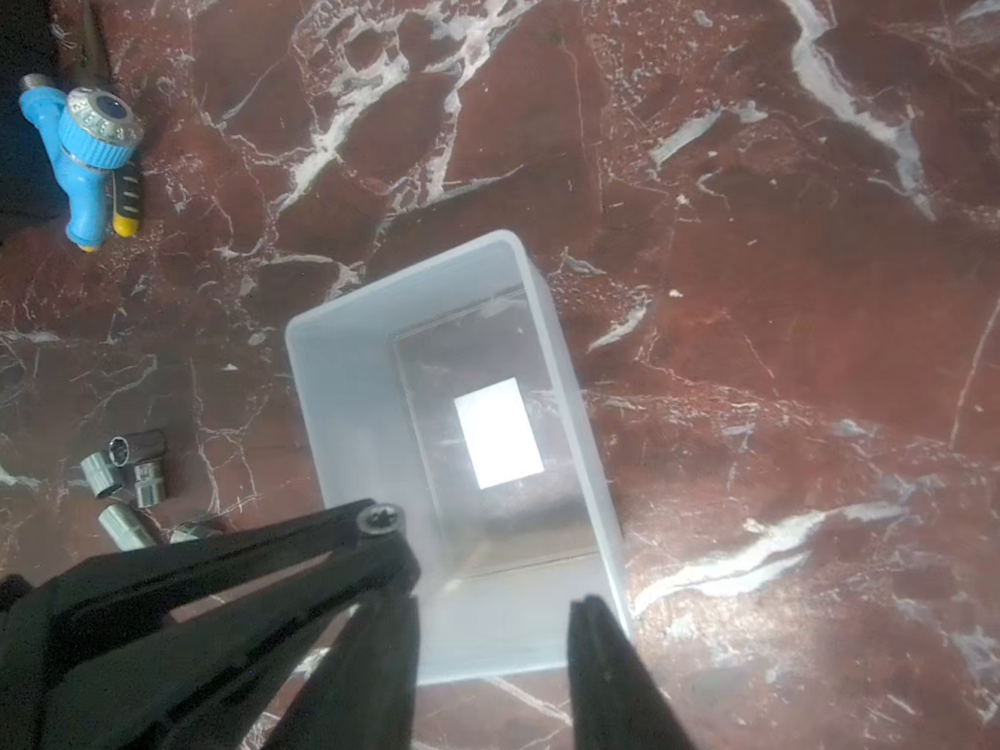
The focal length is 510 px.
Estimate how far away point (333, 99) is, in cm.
29.7
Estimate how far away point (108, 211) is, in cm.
33.6
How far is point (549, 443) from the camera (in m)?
0.252
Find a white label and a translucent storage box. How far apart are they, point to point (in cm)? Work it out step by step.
White label: at (504, 456), depth ~ 25.8 cm
Translucent storage box: at (444, 412), depth ~ 27.0 cm
Difference in the image plane ~ 3.7 cm
Depth difference = 27.0 - 25.8 = 1.2 cm
Total distance = sqrt(difference in the image plane**2 + depth difference**2) = sqrt(3.7**2 + 1.2**2) = 3.9 cm
